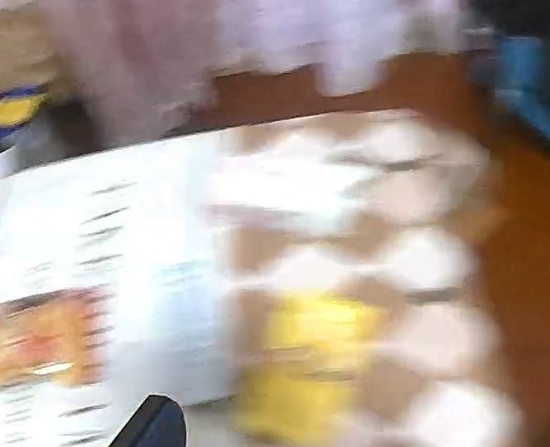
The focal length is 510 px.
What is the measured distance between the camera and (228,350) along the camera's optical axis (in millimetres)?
332

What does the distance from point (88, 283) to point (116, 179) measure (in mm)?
103

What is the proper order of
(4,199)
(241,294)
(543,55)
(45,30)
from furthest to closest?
(45,30), (543,55), (4,199), (241,294)

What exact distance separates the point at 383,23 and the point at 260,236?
88.1 cm

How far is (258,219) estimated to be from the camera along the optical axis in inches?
14.68

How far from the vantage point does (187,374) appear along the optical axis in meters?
0.327

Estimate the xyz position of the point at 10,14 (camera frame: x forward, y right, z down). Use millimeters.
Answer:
(924, -591, -441)

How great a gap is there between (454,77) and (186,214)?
90.6 cm

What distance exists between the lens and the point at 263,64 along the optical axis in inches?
45.41

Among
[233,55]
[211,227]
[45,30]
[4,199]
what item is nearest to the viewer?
[211,227]

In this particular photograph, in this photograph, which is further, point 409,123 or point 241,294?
point 409,123

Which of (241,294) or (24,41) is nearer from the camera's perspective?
(241,294)

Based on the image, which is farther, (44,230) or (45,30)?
(45,30)

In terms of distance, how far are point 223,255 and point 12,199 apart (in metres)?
0.239

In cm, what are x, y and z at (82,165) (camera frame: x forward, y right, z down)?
(46.0, -18.6, -5.6)

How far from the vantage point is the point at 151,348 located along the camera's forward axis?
34.2 cm

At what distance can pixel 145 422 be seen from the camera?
9.9 centimetres

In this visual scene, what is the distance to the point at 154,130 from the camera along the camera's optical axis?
41.26 inches

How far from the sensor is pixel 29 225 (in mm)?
430

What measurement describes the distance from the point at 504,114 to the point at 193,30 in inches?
25.24

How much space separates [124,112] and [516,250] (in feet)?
2.558

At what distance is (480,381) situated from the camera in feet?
0.953

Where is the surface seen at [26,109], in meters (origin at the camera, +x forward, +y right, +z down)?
(0.952, -0.525, -0.236)
